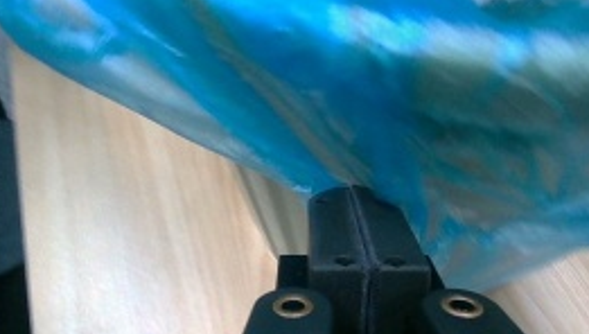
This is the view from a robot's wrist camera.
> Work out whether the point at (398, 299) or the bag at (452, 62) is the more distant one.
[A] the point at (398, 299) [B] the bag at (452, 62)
[B] the bag at (452, 62)
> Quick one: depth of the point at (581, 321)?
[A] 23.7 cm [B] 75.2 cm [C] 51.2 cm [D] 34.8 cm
[A] 23.7 cm
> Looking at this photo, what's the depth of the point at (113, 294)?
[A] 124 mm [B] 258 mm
[B] 258 mm
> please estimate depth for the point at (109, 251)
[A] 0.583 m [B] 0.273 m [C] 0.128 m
[B] 0.273 m
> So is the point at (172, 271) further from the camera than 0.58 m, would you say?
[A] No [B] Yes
[A] No
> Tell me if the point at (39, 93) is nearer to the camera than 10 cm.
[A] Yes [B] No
[B] No
